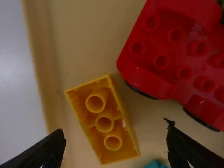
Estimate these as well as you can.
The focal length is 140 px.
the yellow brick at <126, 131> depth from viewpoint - 101 millimeters
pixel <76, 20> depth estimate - 100 millimeters
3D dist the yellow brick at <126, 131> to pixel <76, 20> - 91 millimeters
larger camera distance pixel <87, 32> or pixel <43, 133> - Pixel <43, 133>
